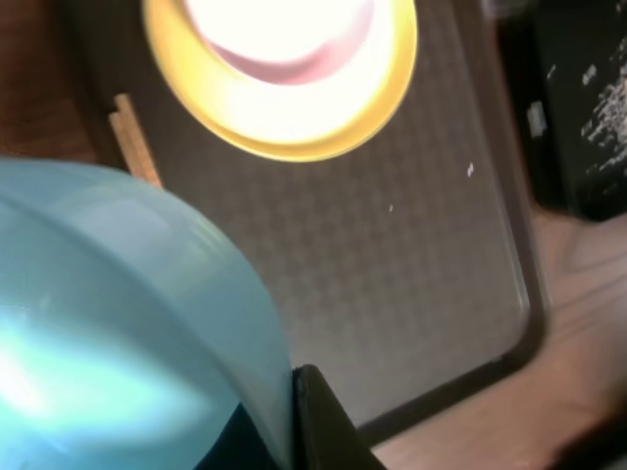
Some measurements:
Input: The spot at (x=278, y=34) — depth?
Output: 29.1 cm.
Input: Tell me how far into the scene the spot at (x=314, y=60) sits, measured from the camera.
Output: 30.3 cm.
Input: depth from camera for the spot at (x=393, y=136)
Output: 33.4 cm.
